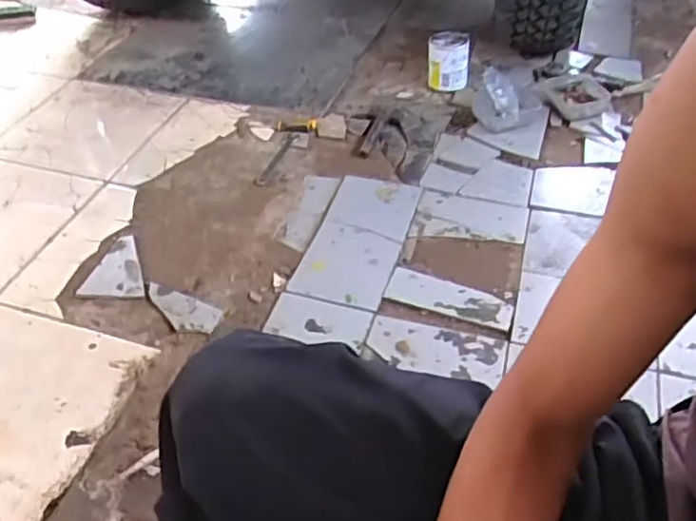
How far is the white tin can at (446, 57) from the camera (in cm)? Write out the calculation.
Edges: (448, 30), (448, 91)
True size: about 17.5 cm
Size in pixels = 91 - 30 = 61 px
Focal length: about 630 px
Depth = focal length * true size / size in pixels = 630 * 17.5 / 61 = 180.7 cm
